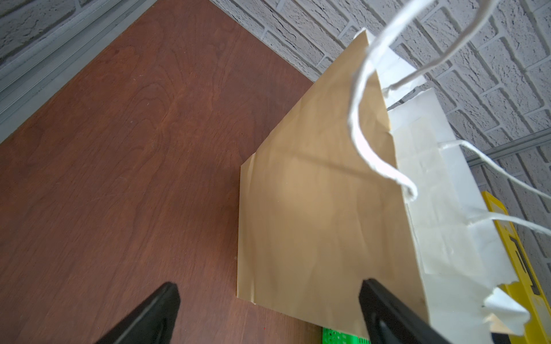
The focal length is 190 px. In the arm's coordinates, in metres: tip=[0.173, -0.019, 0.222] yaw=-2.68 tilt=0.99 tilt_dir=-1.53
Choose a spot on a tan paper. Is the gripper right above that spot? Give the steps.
Tan paper: at (326, 234)
Spot straight below the gripper: (189, 271)
Offset right in the image ≈ 0.062 m
Offset up in the image ≈ 0.028 m
Image right, in the arm's axes = (cos(yaw), sin(yaw)) = (cos(-2.68), sin(-2.68)) = (-0.895, -0.445)
Image up, in the arm's axes = (-sin(yaw), cos(yaw)) = (0.445, -0.895)
Move = offset right × image right + offset up × image up = 0.062 × (-0.895, -0.445) + 0.028 × (0.445, -0.895) = (-0.043, -0.053) m
New position = tip + move = (0.173, -0.019) + (-0.043, -0.053) = (0.130, -0.072) m
Distance to move = √((-0.043)² + (-0.053)²) = 0.068 m
Lined up (within 0.02 m)? 0.068 ≥ 0.02, so no
